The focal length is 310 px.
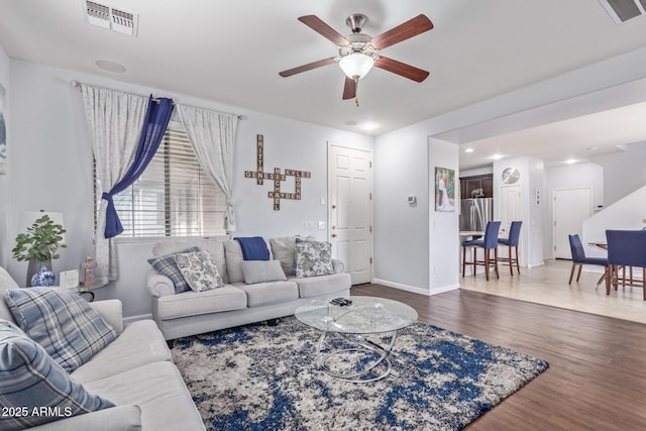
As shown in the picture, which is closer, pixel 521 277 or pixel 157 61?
pixel 157 61

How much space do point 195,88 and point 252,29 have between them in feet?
4.78

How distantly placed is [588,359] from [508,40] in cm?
271

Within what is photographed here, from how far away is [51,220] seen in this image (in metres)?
2.78

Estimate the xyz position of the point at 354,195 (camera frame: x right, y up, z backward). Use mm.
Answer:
(547, 347, -5355)

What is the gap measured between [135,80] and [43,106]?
0.88 metres

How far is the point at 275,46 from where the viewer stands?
2.72 m

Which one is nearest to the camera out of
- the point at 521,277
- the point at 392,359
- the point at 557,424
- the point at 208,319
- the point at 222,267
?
the point at 557,424

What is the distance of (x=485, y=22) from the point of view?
238cm

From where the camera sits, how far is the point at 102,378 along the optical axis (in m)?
1.47

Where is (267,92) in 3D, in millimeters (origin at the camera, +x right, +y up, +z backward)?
(-651, 1457, -3682)

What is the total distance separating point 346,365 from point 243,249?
1.92 meters

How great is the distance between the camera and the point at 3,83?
9.16ft

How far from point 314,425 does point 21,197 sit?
11.1 feet

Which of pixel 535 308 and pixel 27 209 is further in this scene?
pixel 535 308

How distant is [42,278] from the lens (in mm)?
2471

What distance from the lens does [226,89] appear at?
361 cm

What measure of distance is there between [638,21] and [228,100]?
3.94m

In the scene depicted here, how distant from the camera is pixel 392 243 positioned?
5.26 meters

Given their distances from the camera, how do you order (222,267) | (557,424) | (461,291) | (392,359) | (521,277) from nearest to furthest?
(557,424) → (392,359) → (222,267) → (461,291) → (521,277)

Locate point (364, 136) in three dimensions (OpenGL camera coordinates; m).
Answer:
(0.74, 1.40, -5.52)

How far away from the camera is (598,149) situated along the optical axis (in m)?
6.50

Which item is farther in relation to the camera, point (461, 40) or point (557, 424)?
point (461, 40)
